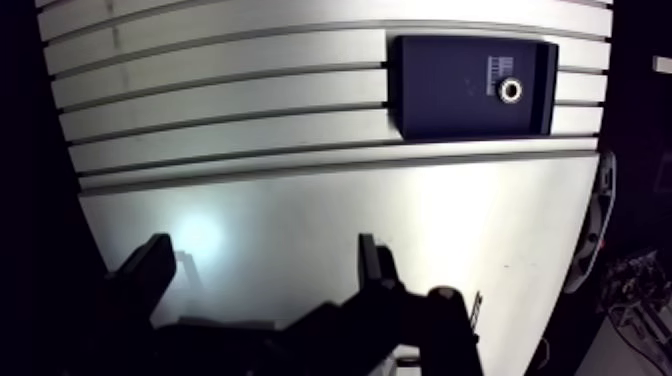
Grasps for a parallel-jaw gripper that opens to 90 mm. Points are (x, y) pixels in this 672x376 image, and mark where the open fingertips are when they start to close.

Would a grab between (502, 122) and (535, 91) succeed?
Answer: No

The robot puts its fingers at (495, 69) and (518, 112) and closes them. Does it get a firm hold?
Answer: Yes

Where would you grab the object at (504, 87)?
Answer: [[501, 110], [516, 70]]

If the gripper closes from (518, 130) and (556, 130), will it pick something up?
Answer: No

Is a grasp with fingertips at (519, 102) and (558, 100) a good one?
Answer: Yes

